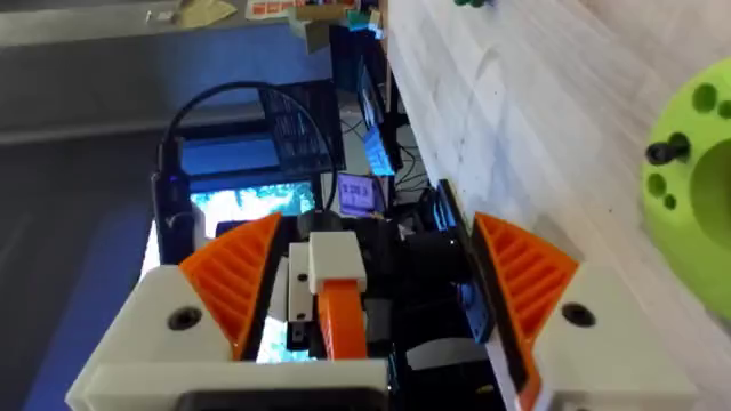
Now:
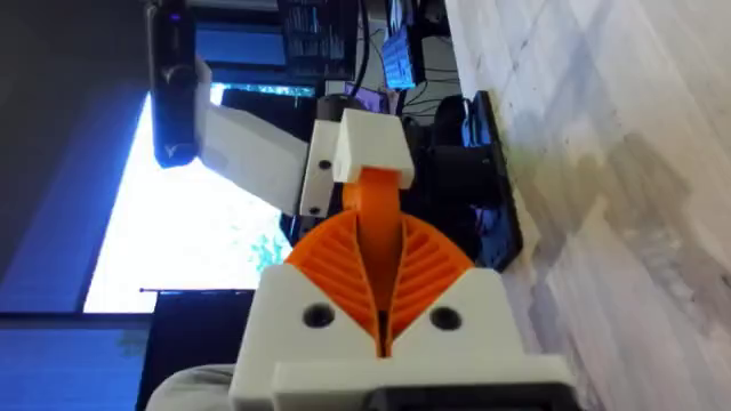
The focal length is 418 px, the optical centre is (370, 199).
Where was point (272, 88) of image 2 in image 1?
[271, 187]
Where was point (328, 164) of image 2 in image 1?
[305, 277]
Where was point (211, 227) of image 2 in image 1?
hidden
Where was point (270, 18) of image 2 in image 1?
[259, 127]
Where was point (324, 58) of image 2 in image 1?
[315, 154]
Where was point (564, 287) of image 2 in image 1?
hidden
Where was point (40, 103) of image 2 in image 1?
[53, 239]
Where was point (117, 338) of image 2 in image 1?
out of view
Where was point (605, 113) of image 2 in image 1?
[524, 198]
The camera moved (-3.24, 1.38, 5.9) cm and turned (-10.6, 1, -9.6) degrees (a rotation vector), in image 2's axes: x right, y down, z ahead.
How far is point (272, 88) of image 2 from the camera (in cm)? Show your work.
Same point in image 1: (271, 187)
Lens distortion: small
With the camera's turn undone = (271, 187) rotated by (10.6, -1, 9.6) degrees = (271, 91)
Parallax in y = 91 - 88 = 3 px, too small to triangulate
Depth ≈ 334.0 cm
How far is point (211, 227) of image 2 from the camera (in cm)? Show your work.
Same point in image 1: hidden, so can't triangulate
Depth ≈ 264.1 cm
